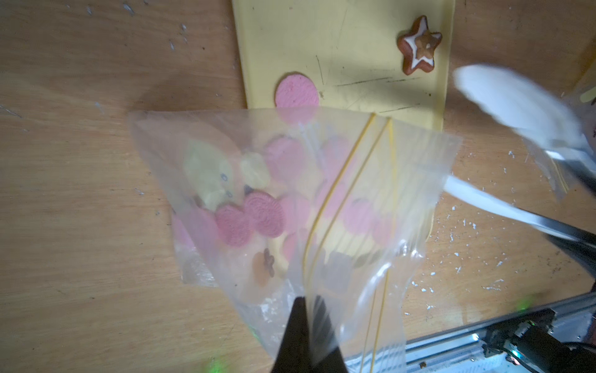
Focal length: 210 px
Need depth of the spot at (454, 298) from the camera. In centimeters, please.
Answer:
37.4 centimeters.
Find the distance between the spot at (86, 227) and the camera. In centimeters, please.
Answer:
18.4 centimeters.
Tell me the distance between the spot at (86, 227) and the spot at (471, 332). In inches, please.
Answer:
24.4 inches.
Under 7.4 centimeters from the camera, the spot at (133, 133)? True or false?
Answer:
False.
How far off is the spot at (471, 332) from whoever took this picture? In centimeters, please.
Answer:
41.5 centimeters.
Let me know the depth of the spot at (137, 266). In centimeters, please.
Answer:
20.5 centimeters.
